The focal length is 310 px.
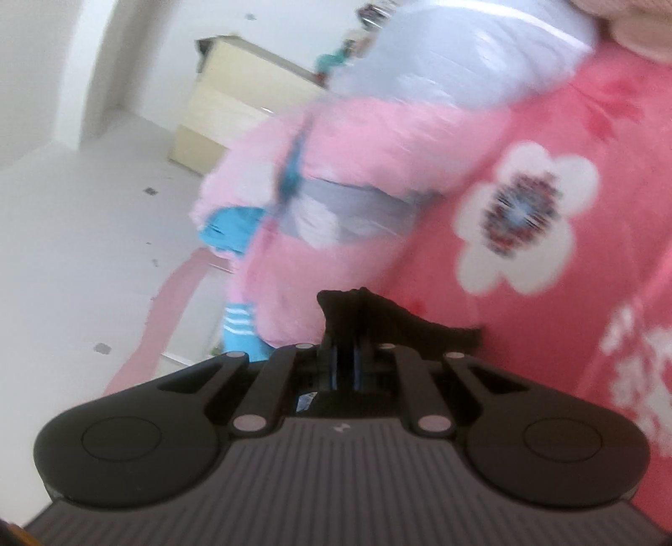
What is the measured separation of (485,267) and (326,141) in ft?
1.094

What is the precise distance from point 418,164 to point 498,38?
0.763 feet

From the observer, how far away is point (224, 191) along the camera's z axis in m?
0.650

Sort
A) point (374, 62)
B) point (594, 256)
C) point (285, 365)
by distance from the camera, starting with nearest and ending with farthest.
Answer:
1. point (285, 365)
2. point (594, 256)
3. point (374, 62)

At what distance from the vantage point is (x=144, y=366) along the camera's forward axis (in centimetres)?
118.3

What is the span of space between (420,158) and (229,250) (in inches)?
26.16

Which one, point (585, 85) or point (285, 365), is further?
point (585, 85)

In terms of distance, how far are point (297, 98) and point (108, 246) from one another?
5.617 ft

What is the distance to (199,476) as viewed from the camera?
0.139 feet

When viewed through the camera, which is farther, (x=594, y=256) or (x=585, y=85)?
(x=585, y=85)

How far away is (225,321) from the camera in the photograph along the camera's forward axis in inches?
31.54

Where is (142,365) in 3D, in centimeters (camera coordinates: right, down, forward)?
(-89.9, 45.7, 118.2)

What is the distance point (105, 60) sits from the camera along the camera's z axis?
1.607 m

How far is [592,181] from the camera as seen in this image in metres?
0.282

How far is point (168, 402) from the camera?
0.062m

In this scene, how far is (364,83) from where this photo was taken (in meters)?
0.466

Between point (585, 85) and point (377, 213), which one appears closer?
point (585, 85)

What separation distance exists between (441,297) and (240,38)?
266.8 centimetres

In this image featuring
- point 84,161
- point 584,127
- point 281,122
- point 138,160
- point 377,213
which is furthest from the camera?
point 138,160

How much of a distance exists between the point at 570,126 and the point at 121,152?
9.618 ft

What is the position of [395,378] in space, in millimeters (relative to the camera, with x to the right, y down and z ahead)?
(15, 32, 84)

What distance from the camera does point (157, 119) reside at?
99.83 inches

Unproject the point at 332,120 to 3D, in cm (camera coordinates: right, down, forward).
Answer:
(-1.5, -25.7, 52.5)
